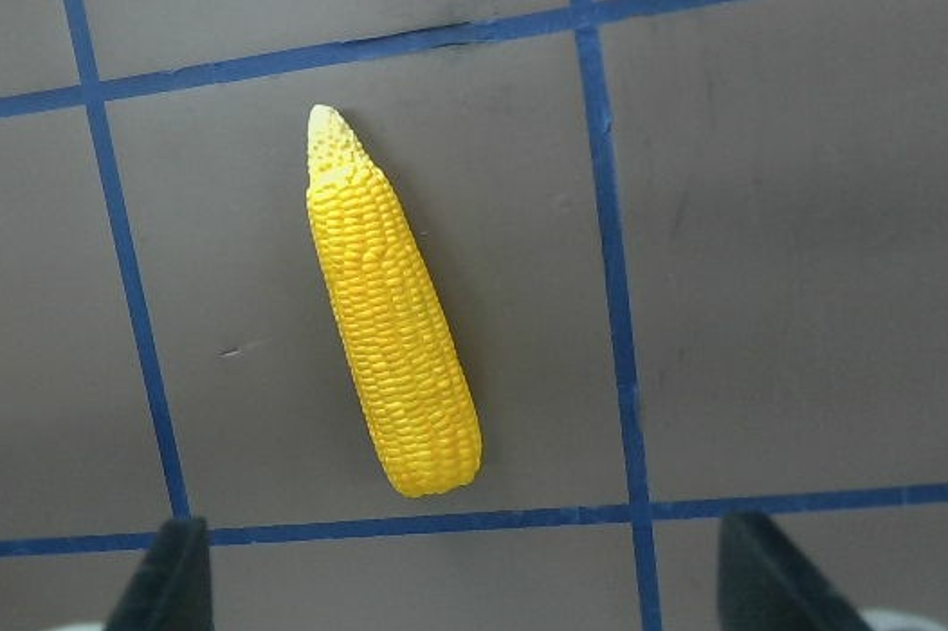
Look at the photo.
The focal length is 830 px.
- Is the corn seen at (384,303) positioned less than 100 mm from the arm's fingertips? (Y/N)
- N
